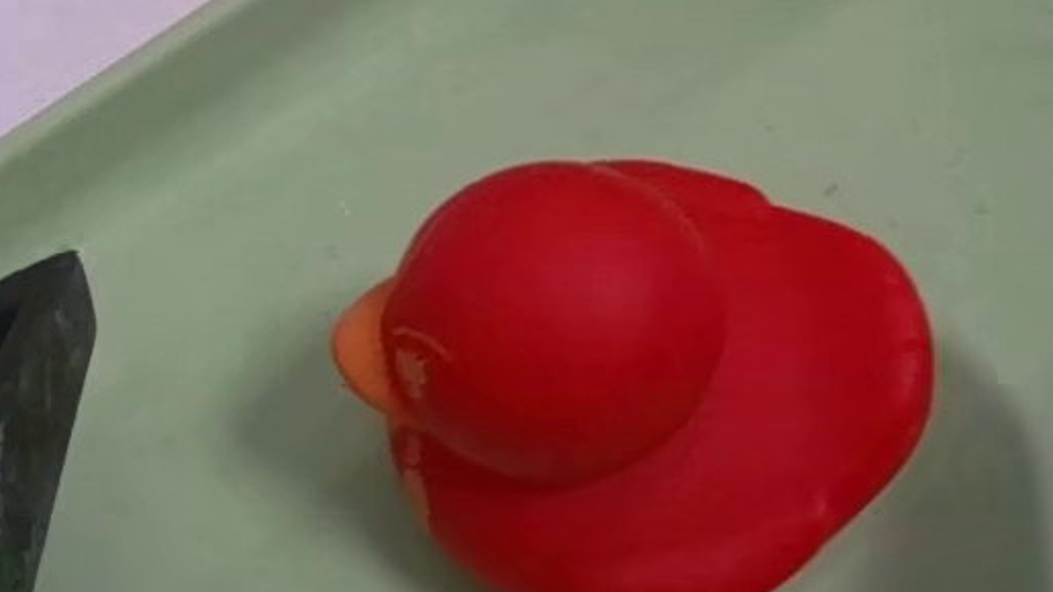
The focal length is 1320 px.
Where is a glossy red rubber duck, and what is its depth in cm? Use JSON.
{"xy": [660, 397], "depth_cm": 10.6}
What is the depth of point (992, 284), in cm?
14.6
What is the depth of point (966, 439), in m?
0.139
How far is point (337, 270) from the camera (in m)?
0.148
